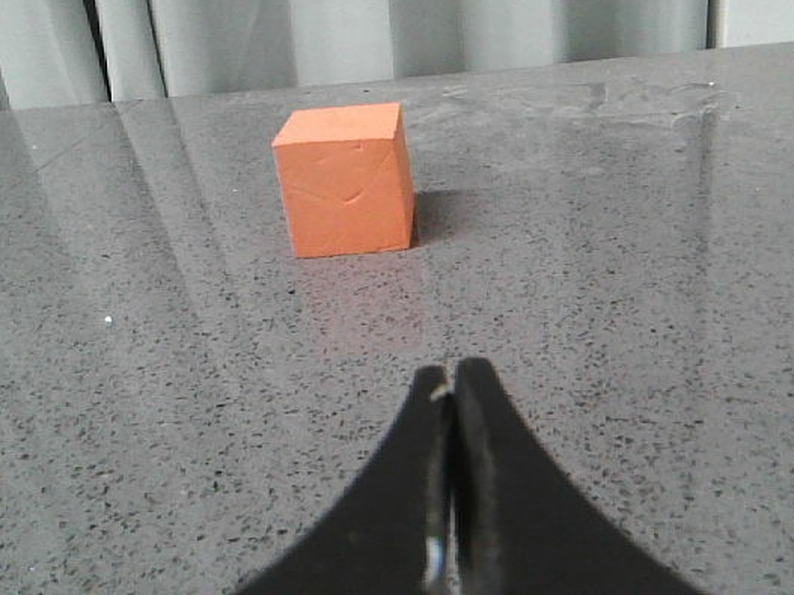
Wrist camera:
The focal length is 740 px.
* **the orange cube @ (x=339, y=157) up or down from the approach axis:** down
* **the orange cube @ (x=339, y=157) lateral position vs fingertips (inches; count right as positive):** -2.3
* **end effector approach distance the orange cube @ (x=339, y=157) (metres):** 0.248
